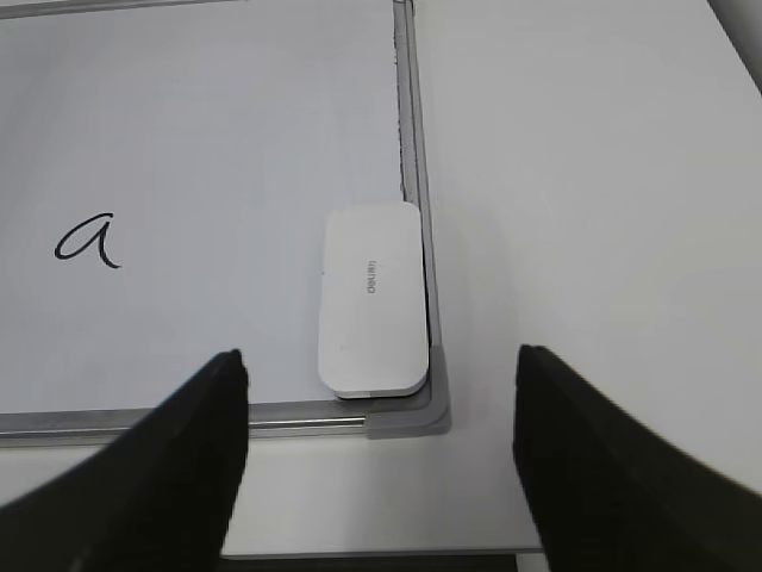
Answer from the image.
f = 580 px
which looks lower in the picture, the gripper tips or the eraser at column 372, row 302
the gripper tips
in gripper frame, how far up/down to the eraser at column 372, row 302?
92 mm down
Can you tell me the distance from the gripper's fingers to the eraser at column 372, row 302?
230 mm
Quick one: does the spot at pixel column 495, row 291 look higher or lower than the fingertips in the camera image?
higher
